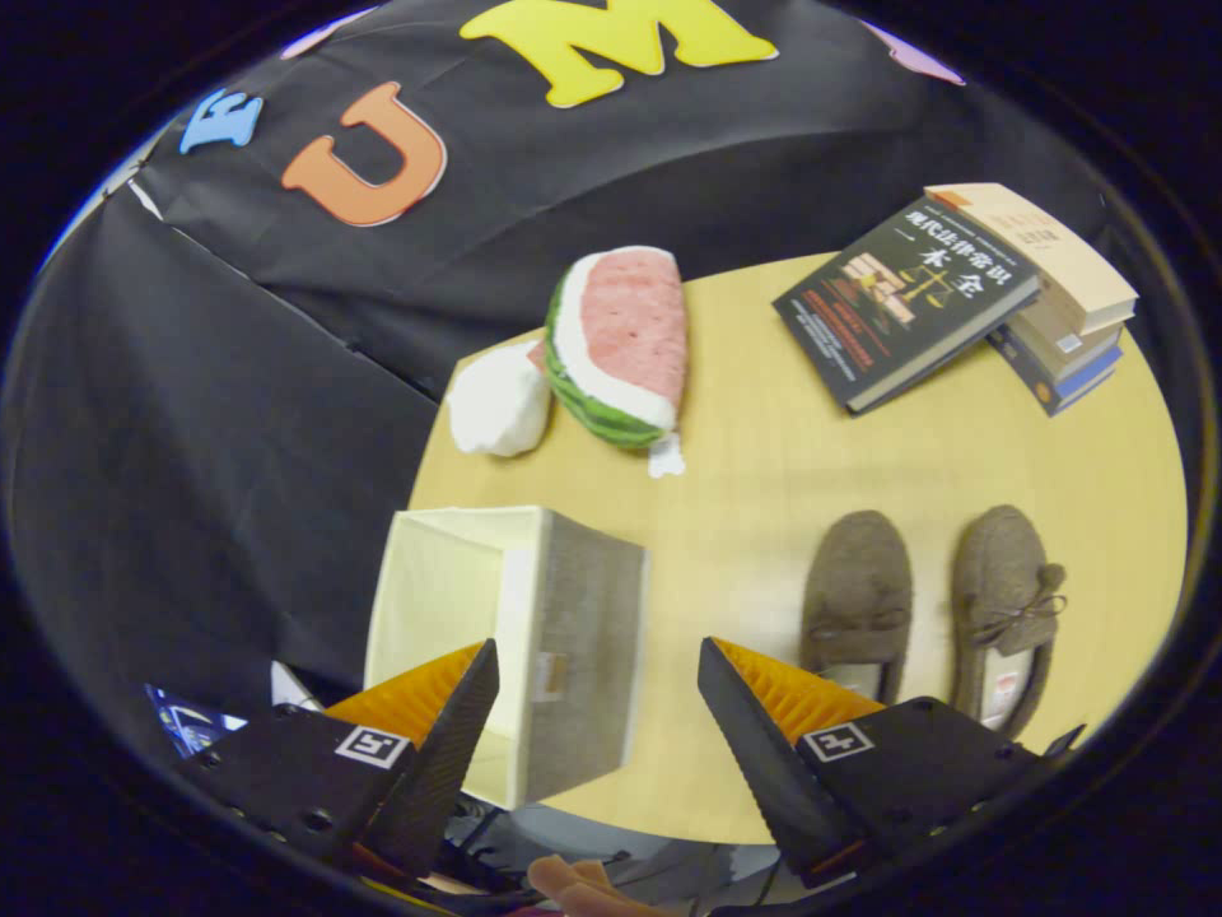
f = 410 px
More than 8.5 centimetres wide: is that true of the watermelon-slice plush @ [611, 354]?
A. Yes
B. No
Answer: A
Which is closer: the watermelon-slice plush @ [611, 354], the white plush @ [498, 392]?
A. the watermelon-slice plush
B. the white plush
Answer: A
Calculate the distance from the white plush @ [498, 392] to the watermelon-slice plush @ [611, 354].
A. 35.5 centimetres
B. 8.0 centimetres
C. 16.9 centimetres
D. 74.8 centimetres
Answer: C
